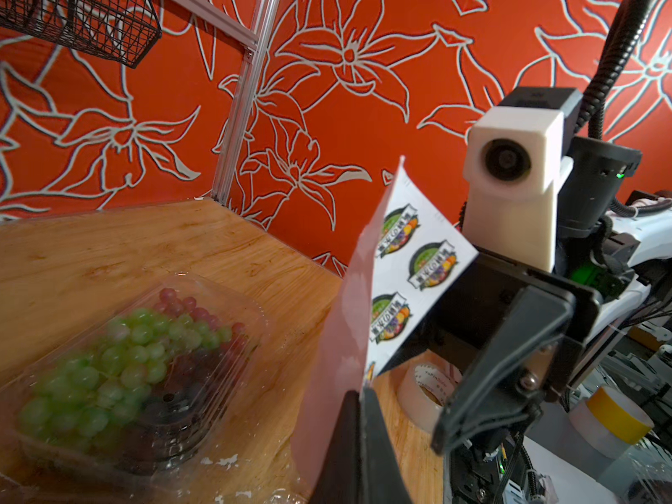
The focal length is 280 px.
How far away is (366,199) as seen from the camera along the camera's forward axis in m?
0.739

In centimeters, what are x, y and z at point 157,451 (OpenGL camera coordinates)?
(-14.3, -15.1, -24.4)

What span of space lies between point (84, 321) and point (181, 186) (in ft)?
1.503

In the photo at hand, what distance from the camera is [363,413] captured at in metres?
0.081

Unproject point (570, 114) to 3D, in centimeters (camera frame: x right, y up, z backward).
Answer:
(11.7, 6.4, -13.0)

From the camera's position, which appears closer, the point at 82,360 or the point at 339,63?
the point at 82,360

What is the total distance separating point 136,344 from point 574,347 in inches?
13.65

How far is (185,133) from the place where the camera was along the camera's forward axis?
2.245ft

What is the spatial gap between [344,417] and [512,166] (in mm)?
136

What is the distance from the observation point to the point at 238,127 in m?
0.791

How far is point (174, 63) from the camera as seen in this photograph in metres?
0.584

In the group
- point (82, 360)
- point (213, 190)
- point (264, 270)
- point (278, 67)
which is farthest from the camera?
point (213, 190)

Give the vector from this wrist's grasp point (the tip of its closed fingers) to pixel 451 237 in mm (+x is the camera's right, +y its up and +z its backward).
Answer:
(39, 53, -13)

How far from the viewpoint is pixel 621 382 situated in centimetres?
95.2

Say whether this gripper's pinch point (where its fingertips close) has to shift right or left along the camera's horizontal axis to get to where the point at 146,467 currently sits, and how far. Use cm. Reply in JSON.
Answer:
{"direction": "left", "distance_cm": 15.6}

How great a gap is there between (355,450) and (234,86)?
85.1 centimetres

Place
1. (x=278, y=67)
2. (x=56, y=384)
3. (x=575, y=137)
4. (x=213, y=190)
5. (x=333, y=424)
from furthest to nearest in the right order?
(x=213, y=190), (x=278, y=67), (x=56, y=384), (x=575, y=137), (x=333, y=424)

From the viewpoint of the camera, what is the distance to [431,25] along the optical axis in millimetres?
591

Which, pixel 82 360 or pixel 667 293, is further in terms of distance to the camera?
pixel 667 293

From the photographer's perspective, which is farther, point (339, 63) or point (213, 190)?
point (213, 190)

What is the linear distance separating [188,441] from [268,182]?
66.9cm

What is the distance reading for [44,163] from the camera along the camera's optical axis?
49.0 cm

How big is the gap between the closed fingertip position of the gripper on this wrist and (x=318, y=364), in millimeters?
18

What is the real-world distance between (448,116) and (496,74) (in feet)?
0.387

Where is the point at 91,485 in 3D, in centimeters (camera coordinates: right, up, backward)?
(-19.5, -17.5, -24.6)

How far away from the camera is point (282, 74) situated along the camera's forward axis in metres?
0.731

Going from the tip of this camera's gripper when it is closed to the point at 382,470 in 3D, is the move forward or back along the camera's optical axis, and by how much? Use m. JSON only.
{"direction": "back", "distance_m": 0.034}
